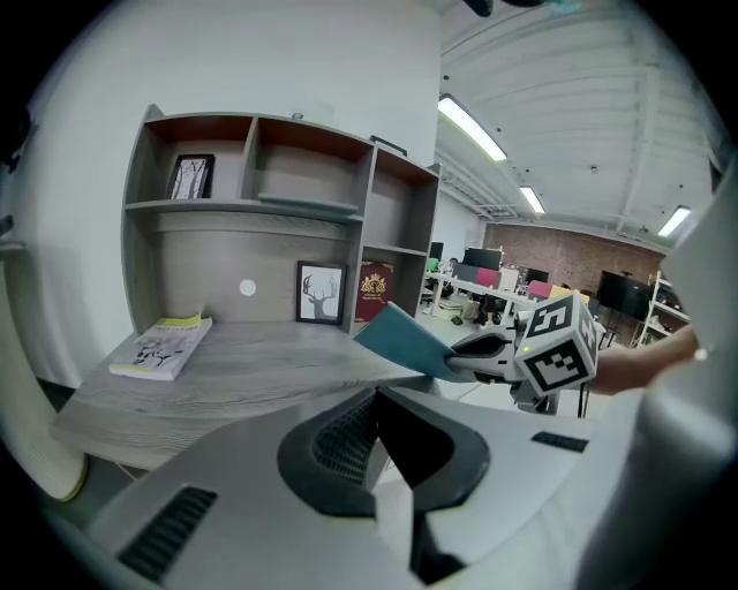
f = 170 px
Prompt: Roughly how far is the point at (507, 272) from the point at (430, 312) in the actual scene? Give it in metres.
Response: approx. 1.549 m

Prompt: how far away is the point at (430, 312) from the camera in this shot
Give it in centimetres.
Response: approx. 319.4 cm

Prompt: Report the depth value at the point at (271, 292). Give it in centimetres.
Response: approx. 50.1 cm

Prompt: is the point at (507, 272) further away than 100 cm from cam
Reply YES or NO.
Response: YES

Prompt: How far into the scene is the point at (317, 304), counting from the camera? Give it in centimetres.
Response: approx. 55.3 cm

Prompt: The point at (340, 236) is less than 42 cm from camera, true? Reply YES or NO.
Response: NO

